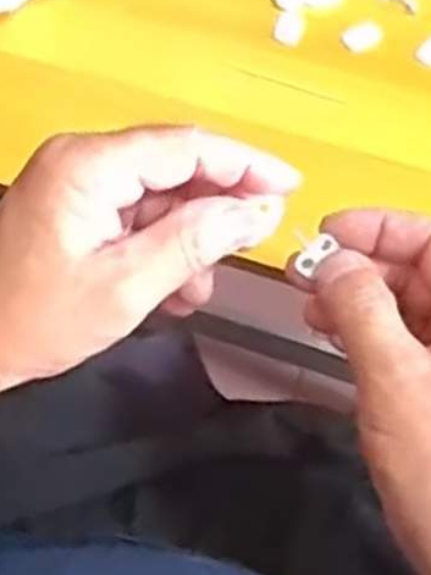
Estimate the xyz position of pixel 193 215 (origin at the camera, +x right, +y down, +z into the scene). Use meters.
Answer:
(-0.008, -0.026, 0.351)

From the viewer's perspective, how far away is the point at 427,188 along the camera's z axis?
48.0 cm

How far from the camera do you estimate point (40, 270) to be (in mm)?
329

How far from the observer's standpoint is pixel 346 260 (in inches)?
14.51

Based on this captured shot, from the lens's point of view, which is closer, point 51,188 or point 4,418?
point 51,188

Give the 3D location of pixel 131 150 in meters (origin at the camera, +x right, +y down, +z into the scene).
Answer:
(-0.029, -0.048, 0.335)

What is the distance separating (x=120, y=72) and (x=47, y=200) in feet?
0.67

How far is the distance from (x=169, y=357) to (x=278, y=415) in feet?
0.32

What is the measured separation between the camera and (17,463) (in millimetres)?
477

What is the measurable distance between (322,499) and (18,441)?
0.491 ft

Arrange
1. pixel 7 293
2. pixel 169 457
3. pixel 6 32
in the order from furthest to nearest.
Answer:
pixel 6 32
pixel 169 457
pixel 7 293

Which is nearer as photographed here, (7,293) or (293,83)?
(7,293)

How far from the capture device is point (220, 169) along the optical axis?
35.0 cm

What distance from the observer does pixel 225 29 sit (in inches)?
20.20

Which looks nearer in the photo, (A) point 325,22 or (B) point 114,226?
(B) point 114,226

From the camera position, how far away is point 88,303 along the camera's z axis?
0.33 meters

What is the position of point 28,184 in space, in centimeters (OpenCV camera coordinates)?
(-6.6, -3.6, 33.9)

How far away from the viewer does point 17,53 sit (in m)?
0.52

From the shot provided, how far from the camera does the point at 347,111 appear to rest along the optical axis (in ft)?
1.63

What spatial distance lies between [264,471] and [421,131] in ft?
0.61

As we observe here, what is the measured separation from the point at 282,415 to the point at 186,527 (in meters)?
0.08

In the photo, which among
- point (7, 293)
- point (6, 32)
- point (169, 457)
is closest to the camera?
point (7, 293)

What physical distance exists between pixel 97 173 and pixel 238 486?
18.4 cm
